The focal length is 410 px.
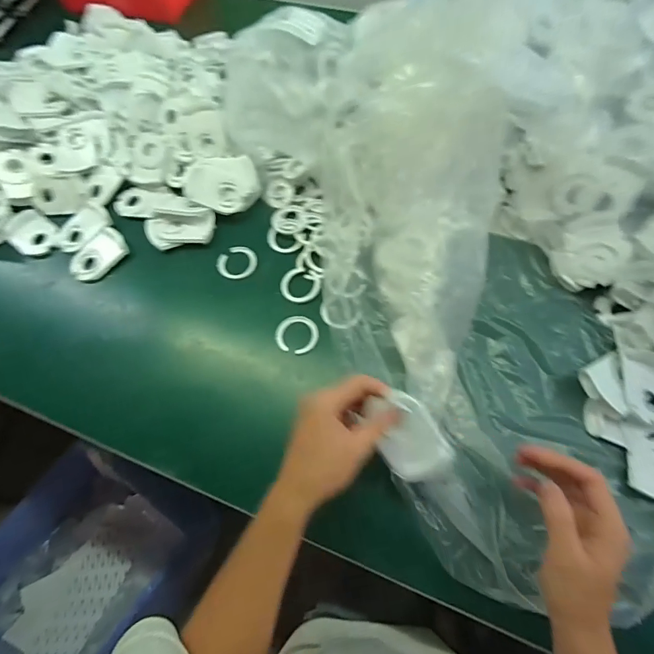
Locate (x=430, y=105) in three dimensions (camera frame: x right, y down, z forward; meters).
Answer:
(0.118, -0.254, 0.468)

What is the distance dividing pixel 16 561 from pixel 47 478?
20.9 centimetres

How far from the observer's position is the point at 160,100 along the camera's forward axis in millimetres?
658

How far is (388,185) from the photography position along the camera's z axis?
1.673 feet

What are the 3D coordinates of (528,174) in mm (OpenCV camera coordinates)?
(271, -205, 551)

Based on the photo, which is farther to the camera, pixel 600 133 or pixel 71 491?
pixel 71 491

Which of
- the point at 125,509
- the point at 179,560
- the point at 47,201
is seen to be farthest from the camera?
the point at 125,509

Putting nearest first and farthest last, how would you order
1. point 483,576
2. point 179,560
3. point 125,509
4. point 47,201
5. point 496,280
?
point 483,576 → point 496,280 → point 47,201 → point 179,560 → point 125,509

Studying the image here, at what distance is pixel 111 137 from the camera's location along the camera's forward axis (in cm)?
67.9

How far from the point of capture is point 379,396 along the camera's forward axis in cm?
37.8

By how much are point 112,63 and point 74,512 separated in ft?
3.802

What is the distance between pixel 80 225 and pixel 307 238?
1.179 feet

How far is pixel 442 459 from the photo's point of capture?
14.83 inches

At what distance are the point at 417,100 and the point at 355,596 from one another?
0.624 meters

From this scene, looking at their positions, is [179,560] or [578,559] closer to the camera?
[578,559]

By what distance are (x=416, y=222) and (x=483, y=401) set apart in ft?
0.749

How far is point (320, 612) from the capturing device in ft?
1.817

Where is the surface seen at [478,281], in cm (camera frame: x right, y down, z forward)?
(18.0, -5.4, 48.4)

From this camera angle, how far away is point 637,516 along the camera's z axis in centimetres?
39.9

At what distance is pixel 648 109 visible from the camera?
1.621 ft

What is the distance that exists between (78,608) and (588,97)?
4.961 ft

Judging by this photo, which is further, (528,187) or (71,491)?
(71,491)

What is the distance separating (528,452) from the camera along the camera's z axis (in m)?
0.363
